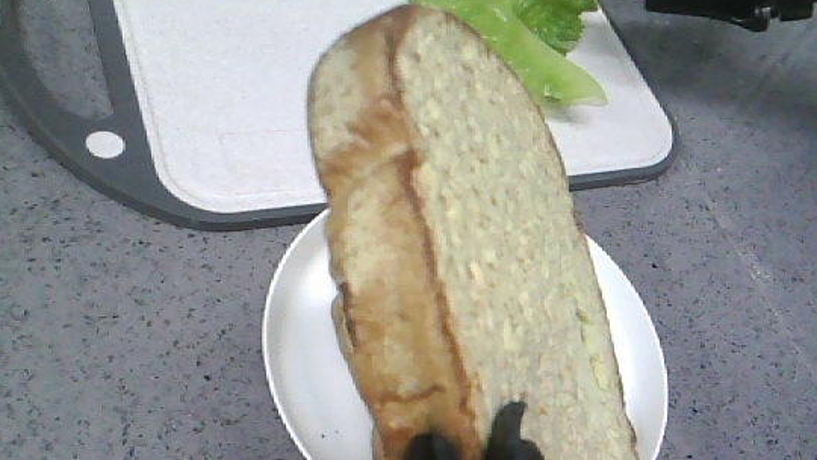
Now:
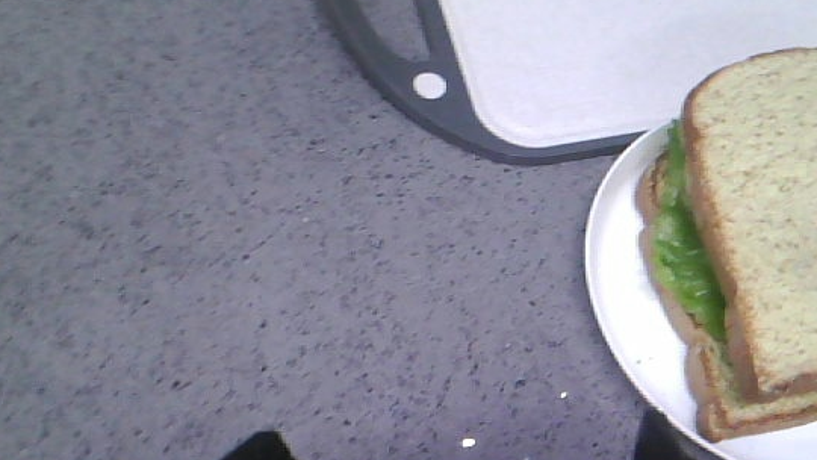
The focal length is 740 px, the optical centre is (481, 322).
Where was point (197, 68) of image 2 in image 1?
out of view
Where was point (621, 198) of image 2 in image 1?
[313, 269]
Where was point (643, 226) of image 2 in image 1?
[336, 293]
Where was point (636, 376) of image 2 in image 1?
[311, 453]
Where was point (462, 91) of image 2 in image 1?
[144, 151]
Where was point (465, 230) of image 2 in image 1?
[134, 299]
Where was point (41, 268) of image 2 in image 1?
out of view
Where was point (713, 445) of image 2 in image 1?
out of view
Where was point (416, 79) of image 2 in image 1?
[90, 137]
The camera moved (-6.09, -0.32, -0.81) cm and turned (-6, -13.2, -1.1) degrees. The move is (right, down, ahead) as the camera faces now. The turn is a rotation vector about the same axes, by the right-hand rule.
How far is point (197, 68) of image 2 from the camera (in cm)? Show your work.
In image 1: out of view, so can't triangulate
Depth by eye ≈ 35.6 cm
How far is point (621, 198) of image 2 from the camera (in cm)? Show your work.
In image 1: (313, 269)
Lens distortion: small
Corrected for the turn = (313, 269) rotated by (6, 13.2, 1.1) degrees = (487, 191)
Shift in x = 487 - 621 = -134 px
Pixels from centre = 487 - 481 = 6 px
Depth = (focal length * move right - pixels from centre * move ahead) / shift = (740 * (-6.09) - 6 * (-0.81)) / (-134) = (-4506.6 - (-4.86)) / (-134) = -4501.74 / (-134) = 33.6 cm
